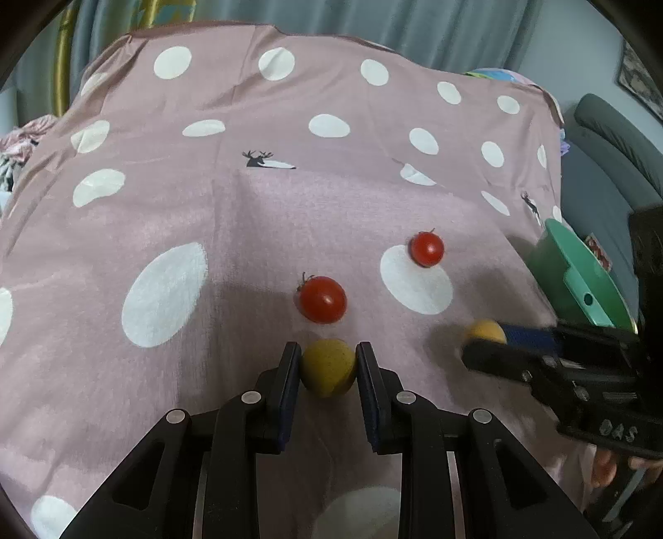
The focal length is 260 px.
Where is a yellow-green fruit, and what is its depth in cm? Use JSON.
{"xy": [328, 367], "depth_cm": 10.4}
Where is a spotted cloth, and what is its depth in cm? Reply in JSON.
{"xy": [207, 207], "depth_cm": 16.3}
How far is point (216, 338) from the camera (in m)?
0.104
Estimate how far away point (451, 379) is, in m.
0.150
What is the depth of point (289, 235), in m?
0.188
